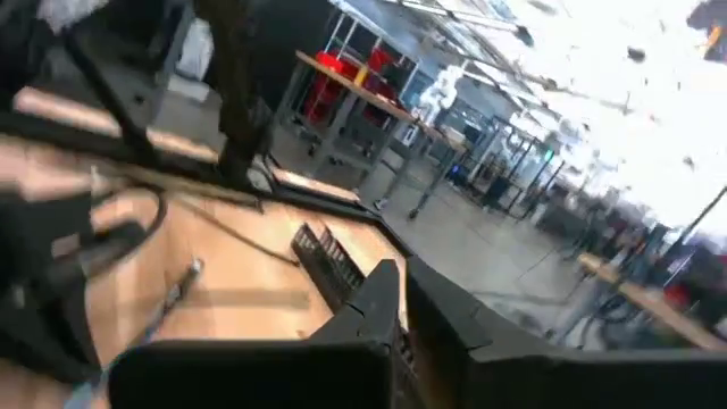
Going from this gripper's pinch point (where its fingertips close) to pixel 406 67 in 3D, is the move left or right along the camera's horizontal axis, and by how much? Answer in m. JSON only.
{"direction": "right", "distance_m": 0.440}

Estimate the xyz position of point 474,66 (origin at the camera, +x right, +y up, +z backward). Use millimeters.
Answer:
(1312, 1678, -4399)

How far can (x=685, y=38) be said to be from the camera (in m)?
3.396

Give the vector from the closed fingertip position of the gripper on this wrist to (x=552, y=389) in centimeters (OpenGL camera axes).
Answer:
(0.9, -0.1, 7.1)

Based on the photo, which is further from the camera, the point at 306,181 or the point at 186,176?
the point at 306,181

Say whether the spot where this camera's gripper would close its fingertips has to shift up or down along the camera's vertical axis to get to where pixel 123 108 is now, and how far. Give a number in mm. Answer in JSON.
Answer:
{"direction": "up", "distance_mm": 155}

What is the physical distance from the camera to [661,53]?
11.676 ft

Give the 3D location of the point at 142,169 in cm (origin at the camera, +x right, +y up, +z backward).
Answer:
(-33.6, 5.5, -55.3)

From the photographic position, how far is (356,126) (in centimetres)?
364.9

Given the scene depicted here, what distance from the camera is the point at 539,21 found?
12.973 feet

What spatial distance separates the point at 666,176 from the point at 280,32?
13.885 feet

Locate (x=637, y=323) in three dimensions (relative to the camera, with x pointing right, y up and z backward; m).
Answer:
(1.683, -0.720, -2.247)

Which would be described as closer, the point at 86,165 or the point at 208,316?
the point at 208,316

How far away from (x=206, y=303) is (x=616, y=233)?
15.039 ft

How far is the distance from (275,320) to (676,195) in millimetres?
4738

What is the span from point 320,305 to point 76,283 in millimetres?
288

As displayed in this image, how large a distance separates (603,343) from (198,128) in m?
3.262

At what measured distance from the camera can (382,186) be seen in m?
3.754

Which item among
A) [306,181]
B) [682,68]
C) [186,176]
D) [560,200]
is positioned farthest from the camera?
[560,200]

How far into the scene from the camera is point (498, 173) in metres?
4.617

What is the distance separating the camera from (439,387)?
0.076 m

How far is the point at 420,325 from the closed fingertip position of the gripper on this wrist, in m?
0.024

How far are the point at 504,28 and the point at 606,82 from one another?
1.233 meters

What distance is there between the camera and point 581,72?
402.6 centimetres

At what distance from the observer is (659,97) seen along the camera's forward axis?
3.731 m

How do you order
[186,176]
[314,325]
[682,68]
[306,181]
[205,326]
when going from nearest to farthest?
[205,326] → [314,325] → [186,176] → [306,181] → [682,68]
